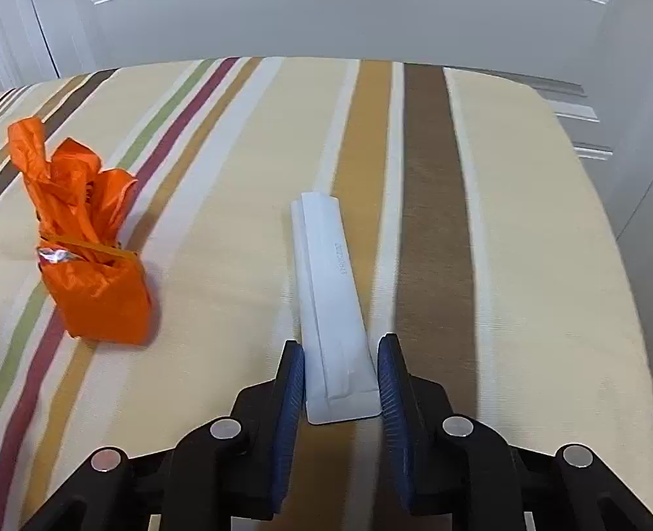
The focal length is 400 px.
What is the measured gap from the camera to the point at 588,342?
12.3 cm

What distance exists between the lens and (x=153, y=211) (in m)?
0.18

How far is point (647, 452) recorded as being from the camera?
9.5 centimetres

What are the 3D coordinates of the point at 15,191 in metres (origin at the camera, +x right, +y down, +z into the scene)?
(-0.206, -0.047, 0.200)

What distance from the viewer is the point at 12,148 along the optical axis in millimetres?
105

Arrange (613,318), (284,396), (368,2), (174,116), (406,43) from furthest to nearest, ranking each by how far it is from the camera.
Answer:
1. (406,43)
2. (368,2)
3. (174,116)
4. (613,318)
5. (284,396)

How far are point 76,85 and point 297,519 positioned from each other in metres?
0.38

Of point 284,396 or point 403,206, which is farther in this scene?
point 403,206

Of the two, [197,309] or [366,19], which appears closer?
[197,309]

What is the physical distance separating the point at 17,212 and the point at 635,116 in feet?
2.17

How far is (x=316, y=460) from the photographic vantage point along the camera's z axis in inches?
4.26

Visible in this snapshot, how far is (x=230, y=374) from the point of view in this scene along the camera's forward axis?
0.13 meters

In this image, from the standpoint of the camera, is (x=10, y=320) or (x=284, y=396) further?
(x=10, y=320)

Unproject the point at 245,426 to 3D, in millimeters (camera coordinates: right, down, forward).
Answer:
(-17, 34, 78)

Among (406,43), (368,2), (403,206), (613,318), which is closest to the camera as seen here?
(613,318)

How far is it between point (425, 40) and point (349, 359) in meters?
0.37

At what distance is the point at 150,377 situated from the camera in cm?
12.5

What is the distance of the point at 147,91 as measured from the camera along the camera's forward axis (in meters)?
0.26

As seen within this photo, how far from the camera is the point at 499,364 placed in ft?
0.40

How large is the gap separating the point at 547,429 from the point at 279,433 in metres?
0.09

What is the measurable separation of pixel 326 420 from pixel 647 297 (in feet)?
1.77

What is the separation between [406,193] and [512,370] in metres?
0.09

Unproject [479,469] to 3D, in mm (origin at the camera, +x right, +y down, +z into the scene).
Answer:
(28, 38, 63)
